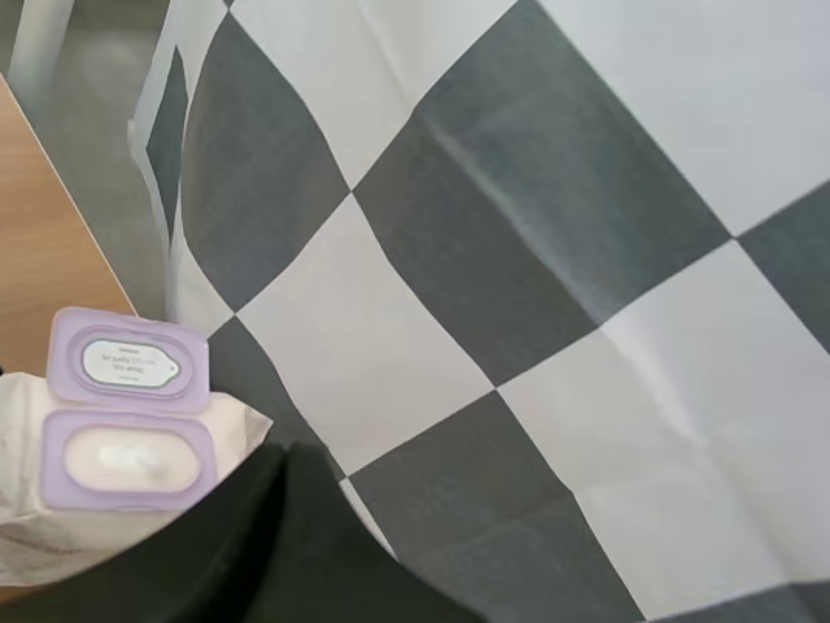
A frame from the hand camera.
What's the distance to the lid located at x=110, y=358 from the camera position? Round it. 42 centimetres
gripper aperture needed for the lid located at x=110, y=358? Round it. 11 centimetres
